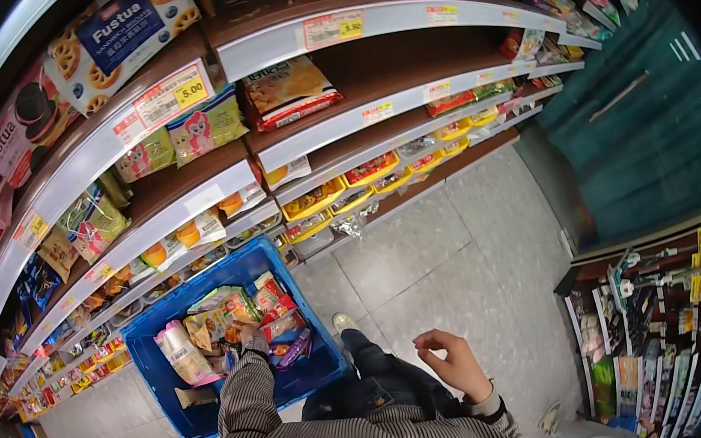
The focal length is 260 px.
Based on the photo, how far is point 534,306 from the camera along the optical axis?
1.419 meters

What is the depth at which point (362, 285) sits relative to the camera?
1352mm

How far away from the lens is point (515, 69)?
0.552 meters

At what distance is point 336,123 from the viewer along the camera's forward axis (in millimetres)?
414

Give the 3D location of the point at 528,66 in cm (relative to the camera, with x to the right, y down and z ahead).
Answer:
(55.6, -48.5, 57.9)

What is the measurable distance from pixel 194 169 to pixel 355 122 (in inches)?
10.93

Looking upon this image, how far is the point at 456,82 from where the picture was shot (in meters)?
0.483

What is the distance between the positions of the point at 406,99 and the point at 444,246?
1.189 metres

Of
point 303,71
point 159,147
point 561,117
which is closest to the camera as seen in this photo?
point 159,147

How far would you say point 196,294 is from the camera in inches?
25.73

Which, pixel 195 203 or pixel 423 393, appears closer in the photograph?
pixel 195 203

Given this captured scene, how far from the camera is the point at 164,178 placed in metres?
0.345

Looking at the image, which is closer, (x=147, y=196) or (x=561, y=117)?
(x=147, y=196)

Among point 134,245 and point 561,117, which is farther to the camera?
point 561,117

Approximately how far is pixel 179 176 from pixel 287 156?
181 millimetres

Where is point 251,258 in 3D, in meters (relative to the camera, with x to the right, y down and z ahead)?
(-0.322, 0.128, 0.811)

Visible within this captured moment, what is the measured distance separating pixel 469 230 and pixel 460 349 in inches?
52.87

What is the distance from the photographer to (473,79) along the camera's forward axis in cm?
49.8

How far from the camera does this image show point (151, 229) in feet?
1.086

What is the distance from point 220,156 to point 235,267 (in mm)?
542

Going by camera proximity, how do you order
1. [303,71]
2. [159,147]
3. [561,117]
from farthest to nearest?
[561,117] > [303,71] > [159,147]

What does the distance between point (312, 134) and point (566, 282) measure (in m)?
2.041

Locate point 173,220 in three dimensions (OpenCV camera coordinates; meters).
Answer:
(-0.279, -0.001, 0.347)
